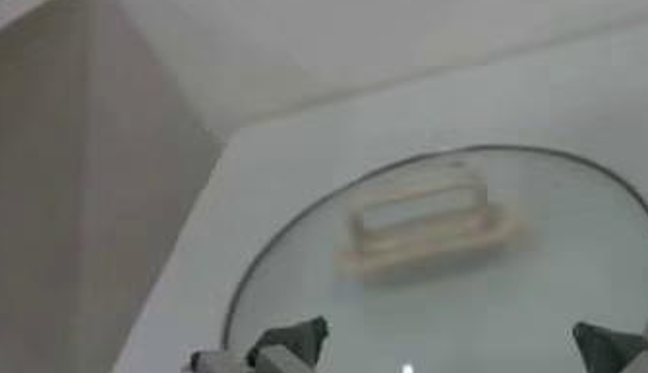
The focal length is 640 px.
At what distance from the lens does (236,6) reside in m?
0.662

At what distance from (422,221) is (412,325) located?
0.062 meters

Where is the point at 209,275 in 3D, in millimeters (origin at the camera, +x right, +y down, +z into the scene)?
(-83, 67, 500)

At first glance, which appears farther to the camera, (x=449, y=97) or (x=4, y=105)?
(x=4, y=105)

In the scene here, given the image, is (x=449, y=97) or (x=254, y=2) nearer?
(x=449, y=97)

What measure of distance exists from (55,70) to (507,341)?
58.4 centimetres

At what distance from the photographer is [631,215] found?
1.241 ft

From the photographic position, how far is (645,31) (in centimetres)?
56.7

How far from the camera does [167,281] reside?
1.691 feet

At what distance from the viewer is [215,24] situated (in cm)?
67.4

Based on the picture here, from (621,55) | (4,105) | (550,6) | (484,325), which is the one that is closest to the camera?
(484,325)

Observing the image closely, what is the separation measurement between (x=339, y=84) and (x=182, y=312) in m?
0.314

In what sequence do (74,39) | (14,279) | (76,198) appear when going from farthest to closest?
(14,279) → (76,198) → (74,39)

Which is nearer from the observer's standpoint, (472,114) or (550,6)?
(472,114)

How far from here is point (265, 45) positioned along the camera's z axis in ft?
2.226

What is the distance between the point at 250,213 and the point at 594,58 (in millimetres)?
342

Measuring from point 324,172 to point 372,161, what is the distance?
0.044 metres

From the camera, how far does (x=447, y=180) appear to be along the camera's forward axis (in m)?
0.373

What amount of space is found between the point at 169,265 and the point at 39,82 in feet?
1.074

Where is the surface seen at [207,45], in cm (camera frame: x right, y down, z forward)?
(-11.8, -14.7, 68.9)

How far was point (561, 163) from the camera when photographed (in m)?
0.448

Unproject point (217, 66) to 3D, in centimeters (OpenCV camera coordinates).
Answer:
(-10.9, -12.7, 69.9)

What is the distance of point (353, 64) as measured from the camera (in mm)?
675
